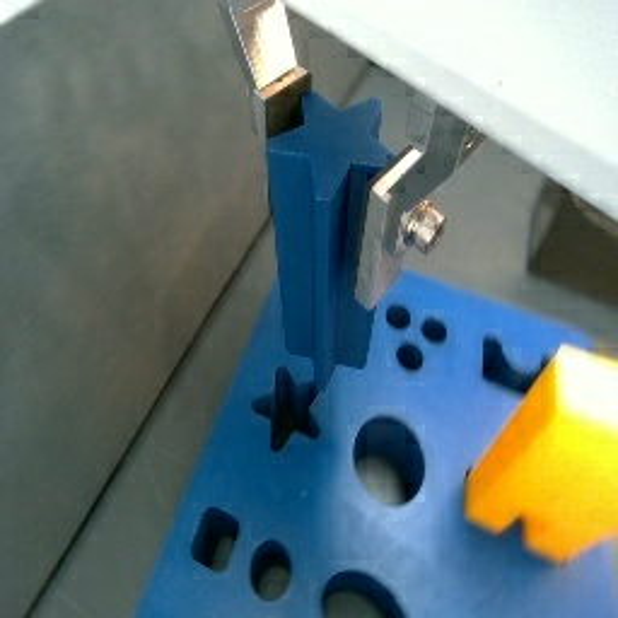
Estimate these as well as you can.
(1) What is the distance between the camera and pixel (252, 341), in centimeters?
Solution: approximately 26.8 cm
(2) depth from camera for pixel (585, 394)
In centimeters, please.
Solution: approximately 13.4 cm
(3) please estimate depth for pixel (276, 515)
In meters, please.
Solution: approximately 0.212 m
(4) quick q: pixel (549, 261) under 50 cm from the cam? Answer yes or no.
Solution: yes
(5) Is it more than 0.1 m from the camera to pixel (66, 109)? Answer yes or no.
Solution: yes
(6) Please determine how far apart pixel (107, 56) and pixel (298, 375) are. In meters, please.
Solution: approximately 0.238 m
